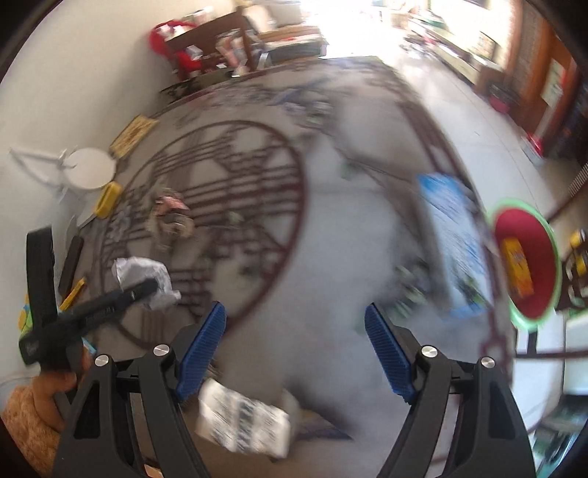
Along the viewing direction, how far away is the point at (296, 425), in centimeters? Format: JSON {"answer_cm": 17.8}
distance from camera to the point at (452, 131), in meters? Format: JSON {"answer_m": 1.031}
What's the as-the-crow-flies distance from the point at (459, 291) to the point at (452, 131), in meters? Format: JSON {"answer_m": 1.447}
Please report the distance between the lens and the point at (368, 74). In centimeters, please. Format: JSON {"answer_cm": 37.4}
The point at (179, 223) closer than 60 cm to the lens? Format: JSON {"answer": true}
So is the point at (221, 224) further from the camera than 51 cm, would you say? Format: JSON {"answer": false}
